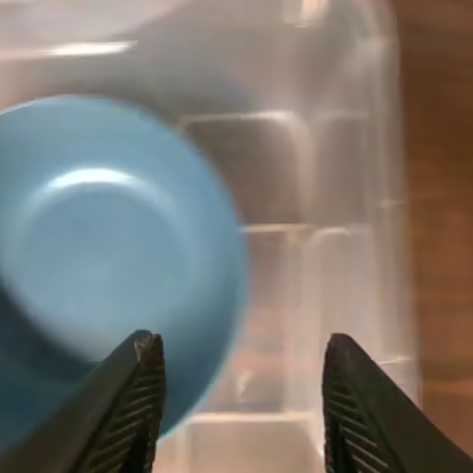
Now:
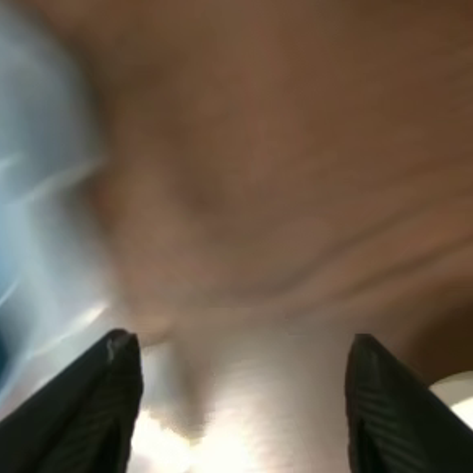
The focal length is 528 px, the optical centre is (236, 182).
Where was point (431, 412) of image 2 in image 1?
on the gripper
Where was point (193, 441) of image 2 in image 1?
out of view
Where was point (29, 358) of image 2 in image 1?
hidden
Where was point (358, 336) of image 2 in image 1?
on the gripper
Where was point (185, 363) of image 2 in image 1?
hidden
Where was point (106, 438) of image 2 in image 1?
on the gripper
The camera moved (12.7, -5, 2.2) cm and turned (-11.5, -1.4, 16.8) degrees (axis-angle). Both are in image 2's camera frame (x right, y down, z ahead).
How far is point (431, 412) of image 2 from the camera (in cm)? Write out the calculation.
In image 1: it moves with the camera, so can't triangulate
Estimated depth: about 6.6 cm
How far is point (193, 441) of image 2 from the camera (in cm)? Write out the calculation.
In image 1: out of view, so can't triangulate
Estimated depth: about 28.5 cm
